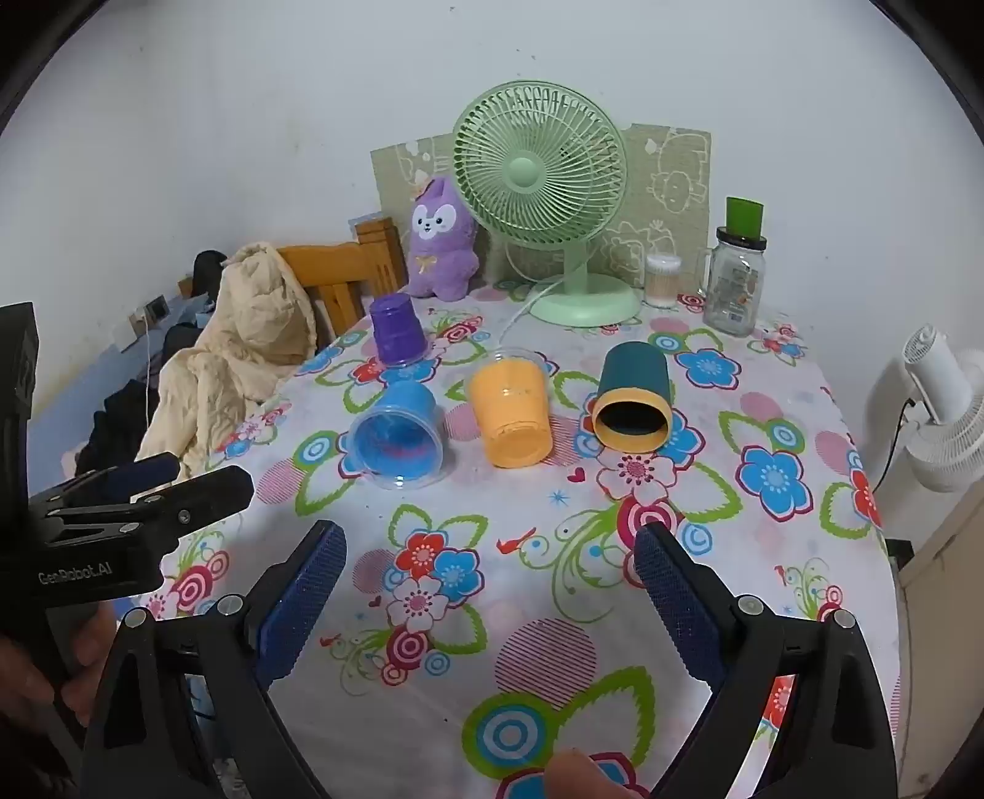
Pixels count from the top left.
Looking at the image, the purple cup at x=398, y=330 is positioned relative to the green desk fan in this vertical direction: down.
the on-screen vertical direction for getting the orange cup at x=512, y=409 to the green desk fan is up
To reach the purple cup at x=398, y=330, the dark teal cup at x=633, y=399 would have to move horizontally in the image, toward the left.
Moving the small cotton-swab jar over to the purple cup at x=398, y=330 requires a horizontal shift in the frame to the left.
